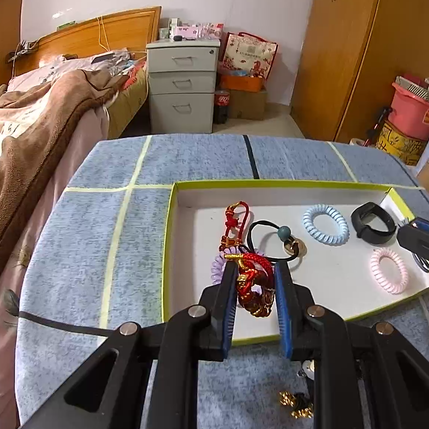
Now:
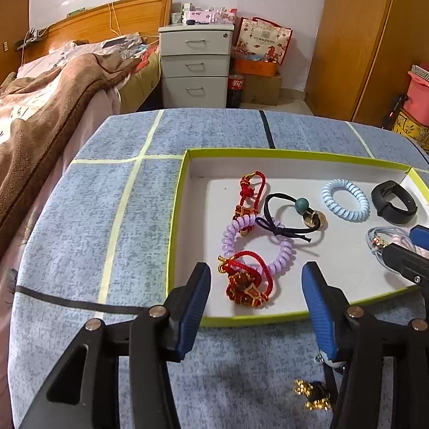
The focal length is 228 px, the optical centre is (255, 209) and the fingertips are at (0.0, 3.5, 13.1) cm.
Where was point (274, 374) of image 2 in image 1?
[261, 387]
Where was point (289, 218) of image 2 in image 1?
[272, 247]
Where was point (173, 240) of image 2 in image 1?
[165, 269]
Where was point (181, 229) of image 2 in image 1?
[172, 258]
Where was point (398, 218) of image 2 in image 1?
[376, 239]
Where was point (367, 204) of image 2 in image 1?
[346, 227]
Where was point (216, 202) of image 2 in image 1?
[203, 232]
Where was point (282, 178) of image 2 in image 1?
[265, 205]
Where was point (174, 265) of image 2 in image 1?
[168, 292]
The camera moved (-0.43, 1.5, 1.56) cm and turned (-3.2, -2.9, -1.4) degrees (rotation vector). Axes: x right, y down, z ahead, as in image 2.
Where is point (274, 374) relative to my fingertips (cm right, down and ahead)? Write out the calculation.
Match in image 1: (261, 387)
Lens distortion: too large to triangulate
Estimated depth ≈ 11.7 cm
Right of the camera ≈ 1.2 cm
Down from the camera ≈ 10.6 cm
From the fingertips = (right, down, depth) - fingertips = (1.2, 10.6, 11.7) - (0.0, 3.5, 13.1) = (1.2, 7.1, -1.4) cm
Between the fingers? no
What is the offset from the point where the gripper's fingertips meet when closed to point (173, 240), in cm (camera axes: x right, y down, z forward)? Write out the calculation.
Match in image 1: (165, 269)
Lens distortion: too large to triangulate
Estimated depth ≈ 14.0 cm
Right of the camera ≈ -5.3 cm
Down from the camera ≈ 2.0 cm
From the fingertips = (right, down, depth) - fingertips = (-5.3, 2.0, 14.0) - (0.0, 3.5, 13.1) = (-5.3, -1.5, 0.9) cm
Between the fingers? no
